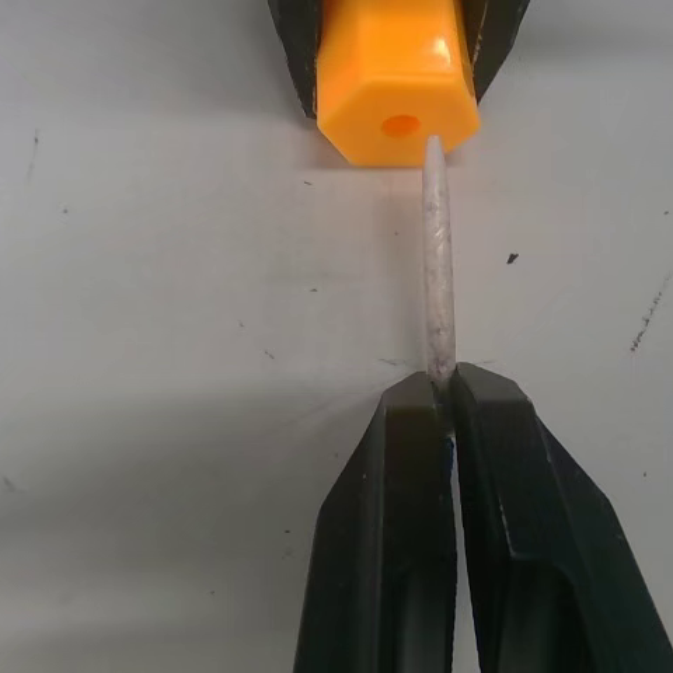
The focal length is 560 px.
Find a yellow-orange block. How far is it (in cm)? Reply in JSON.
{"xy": [391, 63], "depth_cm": 9.2}
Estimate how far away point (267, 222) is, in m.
0.11
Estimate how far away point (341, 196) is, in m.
0.11
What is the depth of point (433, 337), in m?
0.10
